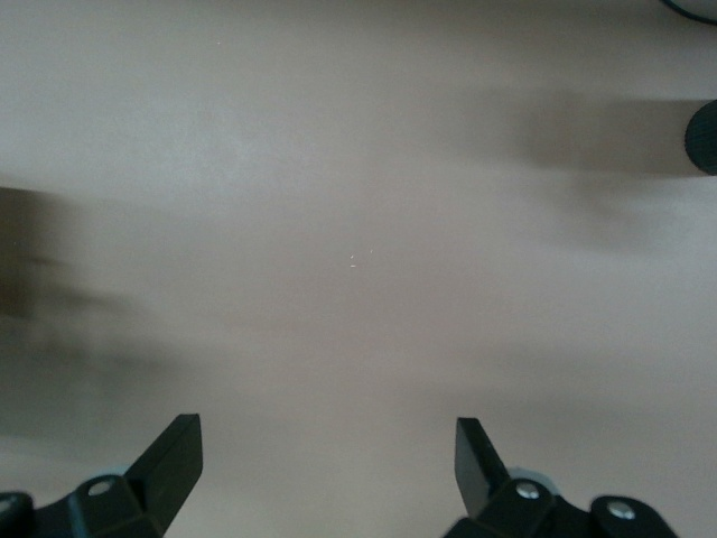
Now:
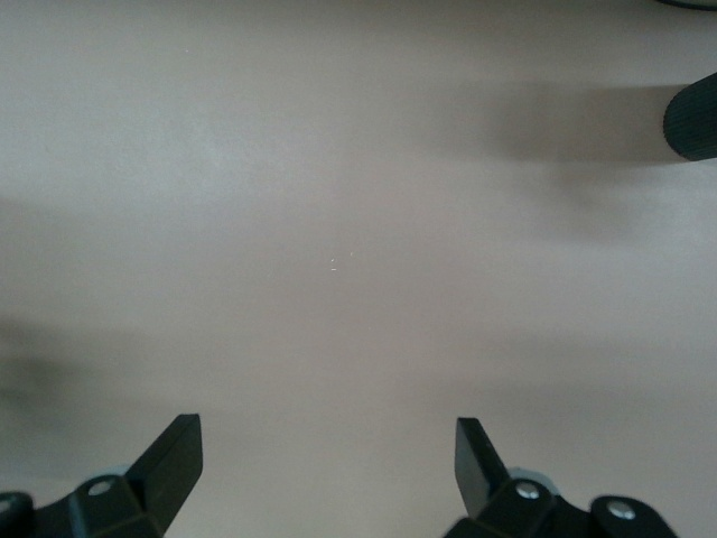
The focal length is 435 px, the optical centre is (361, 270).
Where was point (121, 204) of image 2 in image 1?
[145, 192]
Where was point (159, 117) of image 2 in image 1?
[188, 107]
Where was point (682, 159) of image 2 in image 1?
[702, 173]
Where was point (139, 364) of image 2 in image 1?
[154, 351]
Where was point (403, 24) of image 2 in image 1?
[434, 27]
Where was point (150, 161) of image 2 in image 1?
[176, 151]
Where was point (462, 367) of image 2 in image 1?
[474, 368]
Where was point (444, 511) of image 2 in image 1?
[449, 510]
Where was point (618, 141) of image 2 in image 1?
[640, 153]
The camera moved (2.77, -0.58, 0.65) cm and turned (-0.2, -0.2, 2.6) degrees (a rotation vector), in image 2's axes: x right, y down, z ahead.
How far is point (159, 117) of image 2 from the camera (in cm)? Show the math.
Same point in image 1: (188, 107)
Lens distortion: small
With the camera's turn undone = (188, 107) rotated by (0.2, 0.2, -2.6) degrees = (182, 113)
Parallax in x = 182 - 159 = 23 px
Pixels from centre = 182 - 361 = -179 px
Depth = (focal length * move right - pixels from centre * move ahead) / parallax = (435 * 2.77 - (-179) * 0.65) / 23 = (1204.95 - (-116.35)) / 23 = 1321.3 / 23 = 57.4 cm
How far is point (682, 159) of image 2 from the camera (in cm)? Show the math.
Same point in image 1: (702, 173)
Lens distortion: small
With the camera's turn undone = (702, 173) rotated by (0.2, 0.2, -2.6) degrees = (700, 156)
Parallax in x = 700 - 682 = 18 px
Pixels from centre = 700 - 361 = 339 px
Depth = (focal length * move right - pixels from centre * move ahead) / parallax = (435 * 2.77 - 339 * 0.65) / 18 = (1204.95 - 220.35) / 18 = 984.6 / 18 = 54.7 cm
